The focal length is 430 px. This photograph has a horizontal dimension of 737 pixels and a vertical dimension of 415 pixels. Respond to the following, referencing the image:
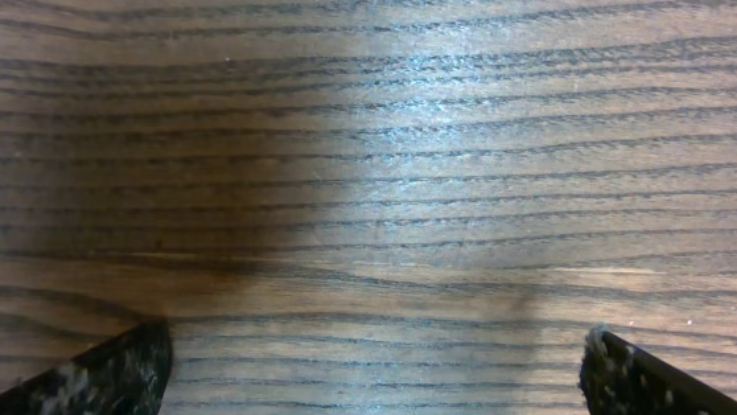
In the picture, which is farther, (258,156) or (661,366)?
(258,156)

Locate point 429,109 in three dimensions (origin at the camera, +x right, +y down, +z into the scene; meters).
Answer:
(0.014, -0.023, 0.100)

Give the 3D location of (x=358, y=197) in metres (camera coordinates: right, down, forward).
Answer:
(-0.002, -0.002, 0.101)

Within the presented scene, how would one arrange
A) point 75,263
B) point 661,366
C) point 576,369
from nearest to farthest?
point 661,366 < point 75,263 < point 576,369

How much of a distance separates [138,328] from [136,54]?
5.6 centimetres

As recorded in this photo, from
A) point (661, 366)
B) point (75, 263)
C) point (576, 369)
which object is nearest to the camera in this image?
point (661, 366)

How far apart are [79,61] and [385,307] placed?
85mm

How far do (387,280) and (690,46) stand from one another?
9.8cm

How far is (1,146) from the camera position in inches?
3.48

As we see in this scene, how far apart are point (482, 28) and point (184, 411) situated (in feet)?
0.376

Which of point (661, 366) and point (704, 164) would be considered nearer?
point (661, 366)

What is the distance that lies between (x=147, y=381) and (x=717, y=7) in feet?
0.529

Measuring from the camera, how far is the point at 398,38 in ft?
0.315

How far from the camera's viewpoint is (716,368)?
0.408 ft

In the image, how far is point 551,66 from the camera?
10.2cm

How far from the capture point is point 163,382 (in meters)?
0.096

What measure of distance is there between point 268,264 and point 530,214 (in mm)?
65

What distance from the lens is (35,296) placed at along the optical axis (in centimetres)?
9.4

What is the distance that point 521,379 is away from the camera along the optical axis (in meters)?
0.115

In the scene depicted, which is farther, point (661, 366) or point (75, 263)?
point (75, 263)

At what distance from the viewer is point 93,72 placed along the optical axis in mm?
88

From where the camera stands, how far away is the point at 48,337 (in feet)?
0.315

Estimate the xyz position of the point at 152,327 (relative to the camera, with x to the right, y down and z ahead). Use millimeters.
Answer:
(-45, 25, 92)
